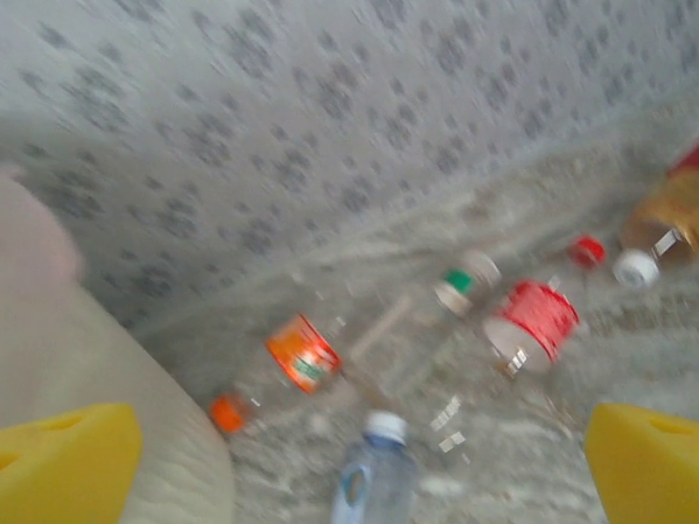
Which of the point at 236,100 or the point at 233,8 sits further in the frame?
the point at 236,100

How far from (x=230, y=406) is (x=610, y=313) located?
349mm

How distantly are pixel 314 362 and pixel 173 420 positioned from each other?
4.90 inches

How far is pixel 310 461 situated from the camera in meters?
0.381

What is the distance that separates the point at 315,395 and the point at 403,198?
0.804 ft

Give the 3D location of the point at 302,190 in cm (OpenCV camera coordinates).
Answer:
(-4.7, -7.2, 46.4)

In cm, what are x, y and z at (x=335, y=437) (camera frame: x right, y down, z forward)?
(-1.2, 14.9, 39.0)

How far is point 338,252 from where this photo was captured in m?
0.501

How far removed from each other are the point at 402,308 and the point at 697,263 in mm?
288

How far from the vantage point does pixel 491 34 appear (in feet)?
1.360

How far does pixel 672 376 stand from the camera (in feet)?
1.233

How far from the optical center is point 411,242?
495mm

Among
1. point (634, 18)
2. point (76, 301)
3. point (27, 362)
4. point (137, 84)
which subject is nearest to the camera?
point (27, 362)

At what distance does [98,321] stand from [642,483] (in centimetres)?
23.5

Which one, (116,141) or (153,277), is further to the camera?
(153,277)

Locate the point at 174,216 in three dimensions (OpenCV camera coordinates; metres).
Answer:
(-0.162, -0.042, 0.423)

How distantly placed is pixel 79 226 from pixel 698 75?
0.740m

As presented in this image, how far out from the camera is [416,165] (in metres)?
0.501

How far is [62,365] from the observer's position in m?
0.186

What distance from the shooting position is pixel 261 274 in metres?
0.509

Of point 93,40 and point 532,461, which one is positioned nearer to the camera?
point 93,40

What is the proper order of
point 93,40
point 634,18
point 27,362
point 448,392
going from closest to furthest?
point 27,362, point 93,40, point 448,392, point 634,18

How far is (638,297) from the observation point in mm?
419
